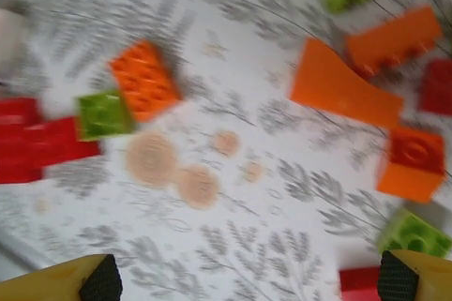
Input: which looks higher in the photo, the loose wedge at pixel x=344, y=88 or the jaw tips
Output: the loose wedge at pixel x=344, y=88
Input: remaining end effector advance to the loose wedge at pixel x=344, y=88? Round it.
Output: 13 cm
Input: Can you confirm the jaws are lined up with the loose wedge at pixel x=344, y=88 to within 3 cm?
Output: no
